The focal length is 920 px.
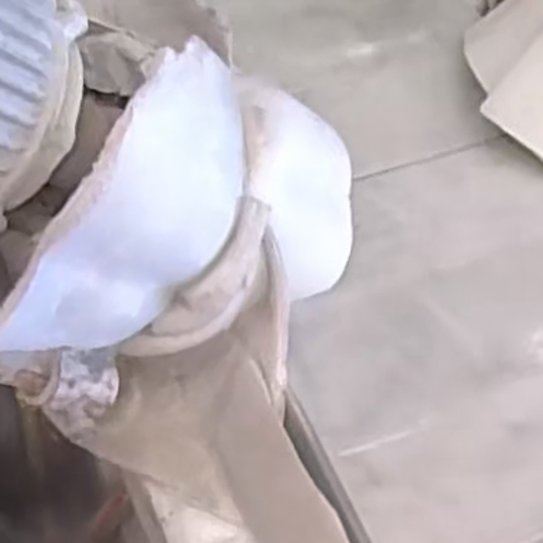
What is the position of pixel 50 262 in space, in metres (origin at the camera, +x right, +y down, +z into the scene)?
(-0.115, -0.004, 0.475)

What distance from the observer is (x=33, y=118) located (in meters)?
0.48

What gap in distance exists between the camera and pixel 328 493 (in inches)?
21.93

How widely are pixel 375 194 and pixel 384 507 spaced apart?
0.25 metres

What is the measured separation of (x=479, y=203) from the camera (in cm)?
69.9

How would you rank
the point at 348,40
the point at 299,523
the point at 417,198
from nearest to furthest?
the point at 299,523 → the point at 417,198 → the point at 348,40

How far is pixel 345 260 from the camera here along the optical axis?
64.1 centimetres

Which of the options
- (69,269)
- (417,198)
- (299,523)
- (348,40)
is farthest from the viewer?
(348,40)

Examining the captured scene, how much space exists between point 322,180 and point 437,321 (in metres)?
0.12

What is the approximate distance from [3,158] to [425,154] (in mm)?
363

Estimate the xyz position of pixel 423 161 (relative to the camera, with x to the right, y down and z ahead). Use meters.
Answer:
(0.116, -0.082, 0.725)

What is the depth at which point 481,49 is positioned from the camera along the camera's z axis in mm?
754

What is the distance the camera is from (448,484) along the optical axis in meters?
0.56

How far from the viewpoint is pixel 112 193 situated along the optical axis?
0.47 metres

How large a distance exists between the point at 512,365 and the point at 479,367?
0.02 m

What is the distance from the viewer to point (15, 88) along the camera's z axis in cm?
46.6

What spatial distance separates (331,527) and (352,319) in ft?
0.50

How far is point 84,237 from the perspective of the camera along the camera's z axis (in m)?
0.48

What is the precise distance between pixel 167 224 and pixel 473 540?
0.26m

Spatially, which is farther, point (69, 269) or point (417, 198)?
point (417, 198)

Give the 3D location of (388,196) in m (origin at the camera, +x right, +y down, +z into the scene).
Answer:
(0.087, -0.055, 0.701)

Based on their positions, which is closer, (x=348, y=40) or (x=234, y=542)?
(x=234, y=542)
